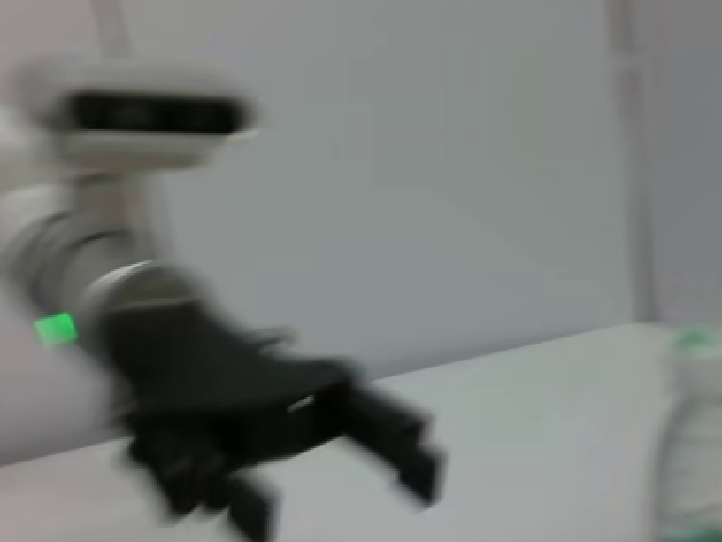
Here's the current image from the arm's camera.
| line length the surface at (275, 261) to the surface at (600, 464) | 31.0 centimeters. |
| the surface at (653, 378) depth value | 82.3 centimeters. |
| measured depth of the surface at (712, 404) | 39.9 centimeters. |
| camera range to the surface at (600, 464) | 70.0 centimeters. |
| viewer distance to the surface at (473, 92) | 86.5 centimeters. |
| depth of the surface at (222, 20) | 80.7 centimeters. |
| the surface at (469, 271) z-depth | 90.3 centimeters. |
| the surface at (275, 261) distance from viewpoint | 86.3 centimeters. |
